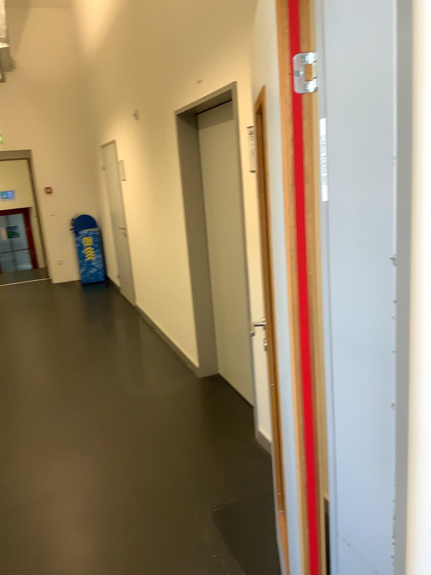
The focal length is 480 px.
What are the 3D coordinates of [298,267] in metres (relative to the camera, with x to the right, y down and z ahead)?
(0.16, -0.03, 0.91)

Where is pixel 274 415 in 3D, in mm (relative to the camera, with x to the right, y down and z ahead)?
(209, 472, 1684)

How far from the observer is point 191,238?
3.61 m

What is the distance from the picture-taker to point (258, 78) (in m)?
1.18

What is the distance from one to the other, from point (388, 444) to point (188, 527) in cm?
175

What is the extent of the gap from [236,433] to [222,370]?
809 mm

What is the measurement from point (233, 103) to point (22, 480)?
7.70ft

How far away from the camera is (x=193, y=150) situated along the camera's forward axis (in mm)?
3449

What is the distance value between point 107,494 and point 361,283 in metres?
2.20

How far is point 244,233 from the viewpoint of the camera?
104 inches

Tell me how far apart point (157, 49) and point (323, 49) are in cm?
323

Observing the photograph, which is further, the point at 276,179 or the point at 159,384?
the point at 159,384

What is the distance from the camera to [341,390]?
0.83 metres

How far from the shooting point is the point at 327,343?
0.86 metres

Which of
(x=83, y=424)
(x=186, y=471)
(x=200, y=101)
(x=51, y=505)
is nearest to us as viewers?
(x=51, y=505)

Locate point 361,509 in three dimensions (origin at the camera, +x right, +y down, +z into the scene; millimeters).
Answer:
(256, 398, 833)

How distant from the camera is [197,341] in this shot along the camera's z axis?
12.6 ft

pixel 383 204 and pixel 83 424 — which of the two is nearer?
pixel 383 204

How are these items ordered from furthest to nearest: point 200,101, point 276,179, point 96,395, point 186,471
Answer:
point 96,395 > point 200,101 > point 186,471 > point 276,179

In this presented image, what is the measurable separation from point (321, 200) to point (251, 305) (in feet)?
6.13

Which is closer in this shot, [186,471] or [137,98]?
[186,471]

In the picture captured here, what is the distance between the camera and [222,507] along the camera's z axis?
231 centimetres

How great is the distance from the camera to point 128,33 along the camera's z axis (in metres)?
4.33
